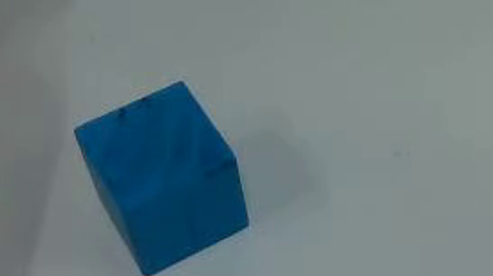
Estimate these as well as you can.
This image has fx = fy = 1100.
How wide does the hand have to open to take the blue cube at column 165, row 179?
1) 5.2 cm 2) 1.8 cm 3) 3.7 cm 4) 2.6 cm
1)

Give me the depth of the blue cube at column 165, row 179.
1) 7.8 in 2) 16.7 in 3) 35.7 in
2)

